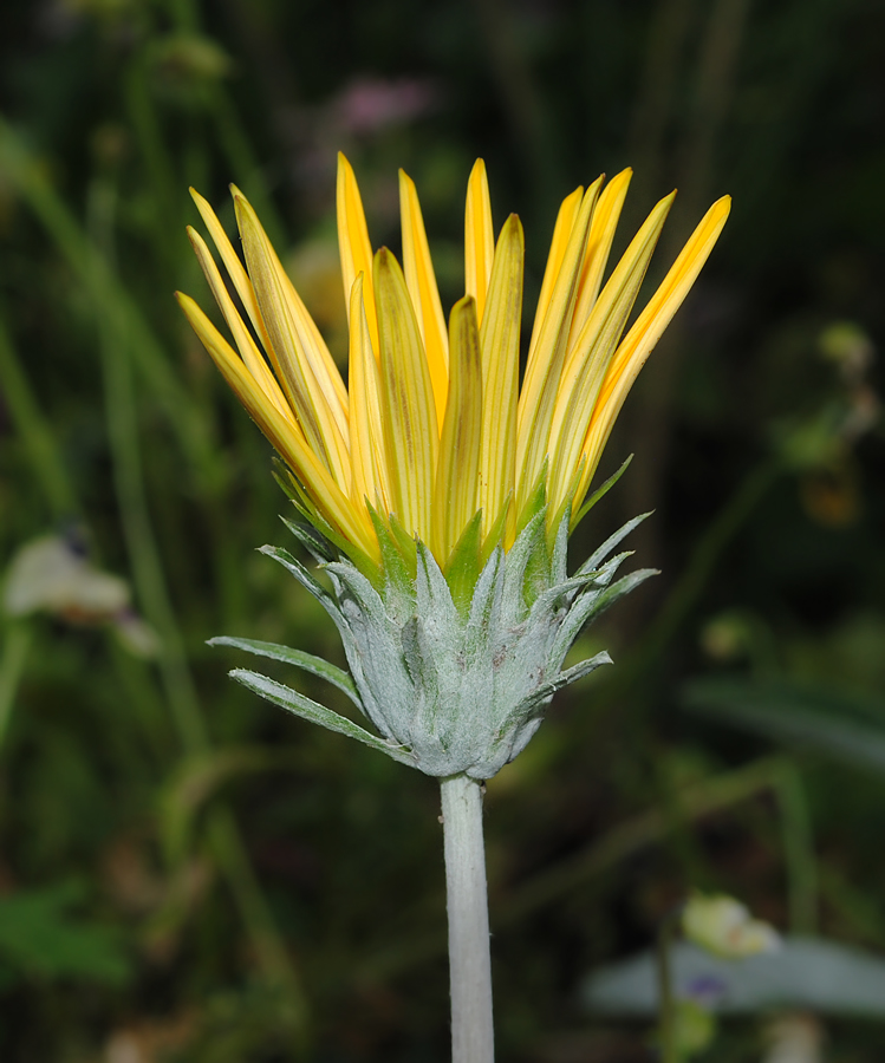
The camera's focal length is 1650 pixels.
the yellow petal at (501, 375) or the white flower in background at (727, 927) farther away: the white flower in background
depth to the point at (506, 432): 138mm
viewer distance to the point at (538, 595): 140mm
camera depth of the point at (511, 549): 140mm
